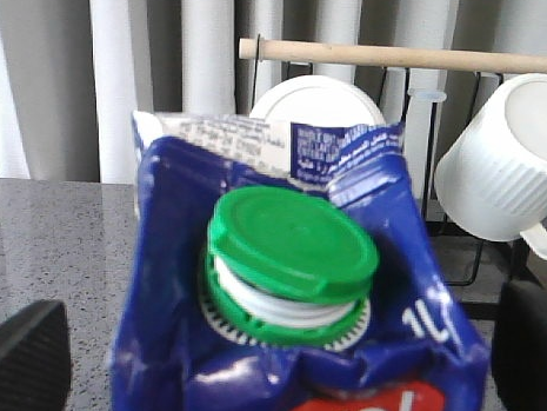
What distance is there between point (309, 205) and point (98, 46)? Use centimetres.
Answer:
47.4 cm
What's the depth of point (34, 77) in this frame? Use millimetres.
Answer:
551 mm
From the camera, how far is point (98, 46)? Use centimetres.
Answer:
53.1 cm
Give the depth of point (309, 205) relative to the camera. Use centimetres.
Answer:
11.2 cm
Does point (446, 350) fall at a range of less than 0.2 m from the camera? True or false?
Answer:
true
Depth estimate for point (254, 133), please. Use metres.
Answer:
0.135 m
